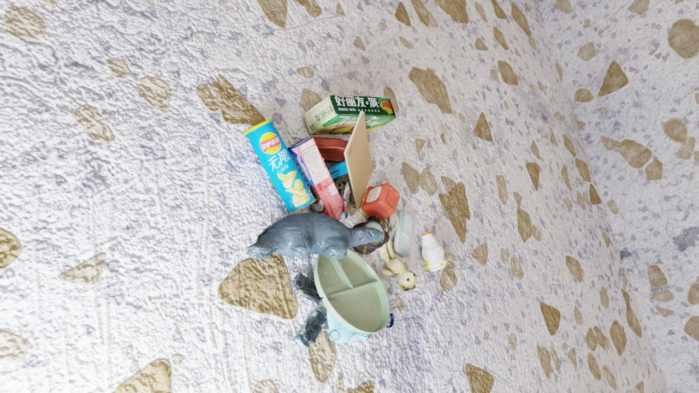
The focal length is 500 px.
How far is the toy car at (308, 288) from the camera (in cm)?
111.3
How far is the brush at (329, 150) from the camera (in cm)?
125.5
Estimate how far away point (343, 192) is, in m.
1.258
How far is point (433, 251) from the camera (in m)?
1.403
